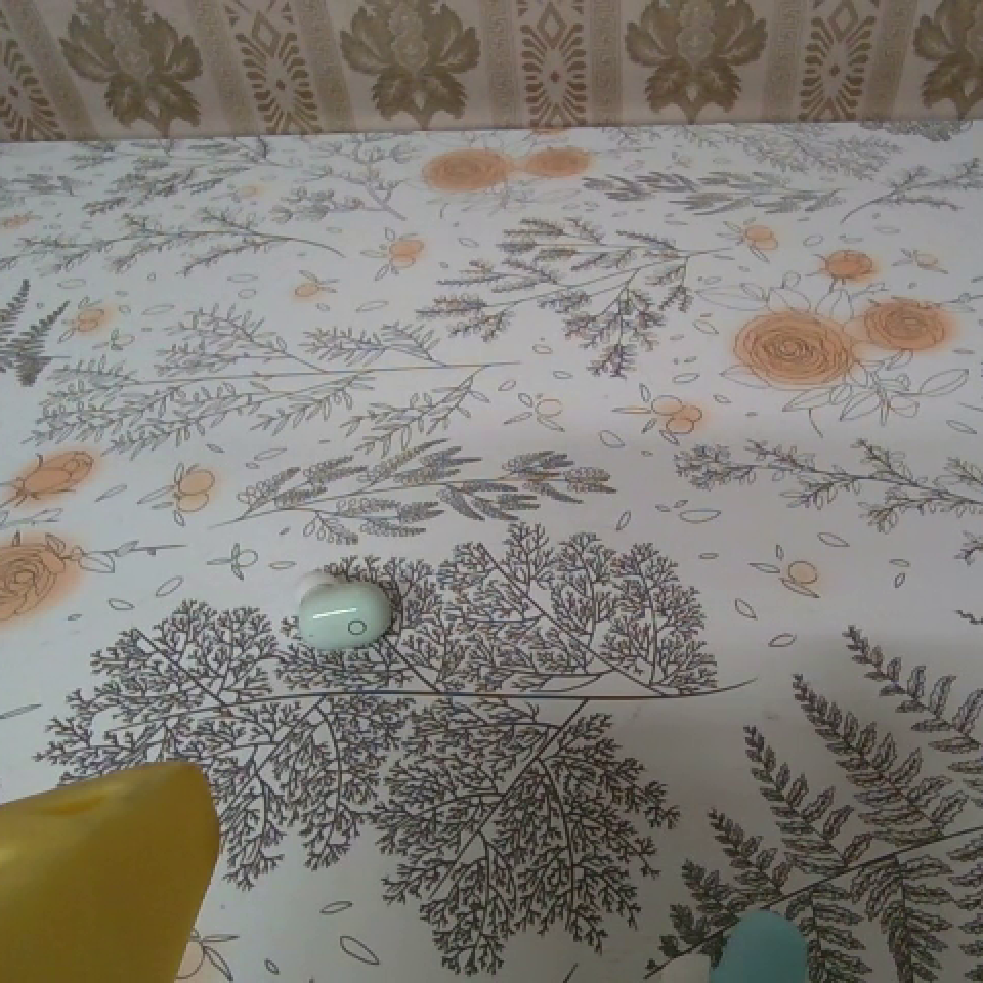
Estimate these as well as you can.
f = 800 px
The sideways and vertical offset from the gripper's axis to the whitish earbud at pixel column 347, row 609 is 6 cm left and 3 cm down.
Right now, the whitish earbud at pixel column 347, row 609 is 11 cm from the gripper tips.
